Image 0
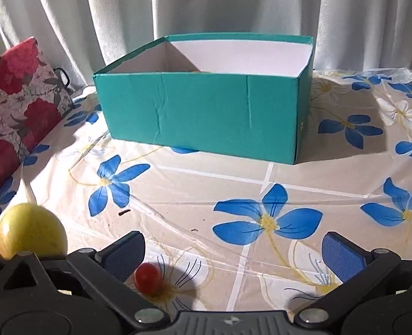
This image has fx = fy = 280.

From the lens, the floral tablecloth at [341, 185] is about 284 millimeters away.
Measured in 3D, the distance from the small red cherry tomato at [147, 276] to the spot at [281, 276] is 110 millimeters.
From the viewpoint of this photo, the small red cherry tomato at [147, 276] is 213 millimeters away.
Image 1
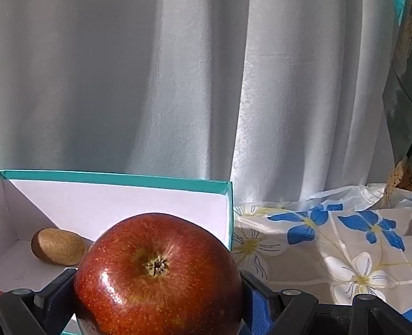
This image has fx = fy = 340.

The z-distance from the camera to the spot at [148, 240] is 111 millimeters.
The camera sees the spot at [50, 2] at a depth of 342 millimeters.
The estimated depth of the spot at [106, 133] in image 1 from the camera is 443 millimeters.
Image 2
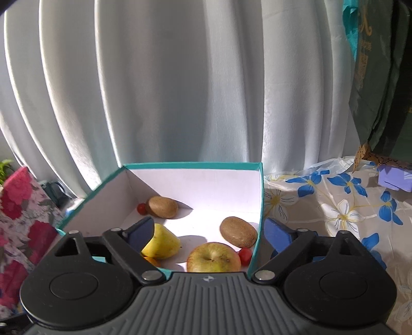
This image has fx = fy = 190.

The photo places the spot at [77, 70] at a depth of 305 millimeters.
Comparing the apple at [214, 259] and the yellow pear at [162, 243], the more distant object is the yellow pear.
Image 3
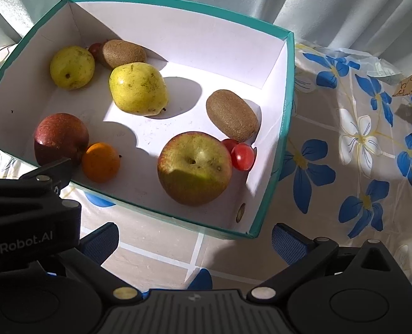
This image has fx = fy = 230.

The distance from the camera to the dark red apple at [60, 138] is 198 millimeters.
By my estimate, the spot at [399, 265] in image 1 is 378 millimeters from the camera.
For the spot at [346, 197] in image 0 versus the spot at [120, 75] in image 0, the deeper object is the spot at [120, 75] in image 0.
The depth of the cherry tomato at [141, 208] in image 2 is 387 millimeters.
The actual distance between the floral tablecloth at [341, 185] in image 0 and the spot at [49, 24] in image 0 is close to 718 millimeters.
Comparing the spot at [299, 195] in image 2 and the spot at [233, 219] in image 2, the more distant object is the spot at [299, 195] in image 2.
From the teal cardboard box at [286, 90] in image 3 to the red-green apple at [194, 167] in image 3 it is 105 millimeters.
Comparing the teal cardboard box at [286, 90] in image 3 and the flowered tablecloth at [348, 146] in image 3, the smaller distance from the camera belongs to the teal cardboard box.
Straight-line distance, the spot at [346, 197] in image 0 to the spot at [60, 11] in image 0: 664 millimeters.
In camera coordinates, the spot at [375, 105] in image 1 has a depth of 470 millimeters.
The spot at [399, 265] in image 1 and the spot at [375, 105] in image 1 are 233 millimeters apart.
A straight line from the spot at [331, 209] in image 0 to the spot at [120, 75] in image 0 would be 299 millimeters long.
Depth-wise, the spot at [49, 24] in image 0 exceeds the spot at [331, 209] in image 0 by 293 millimeters.
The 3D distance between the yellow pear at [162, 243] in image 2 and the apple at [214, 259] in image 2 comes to 88 millimeters.
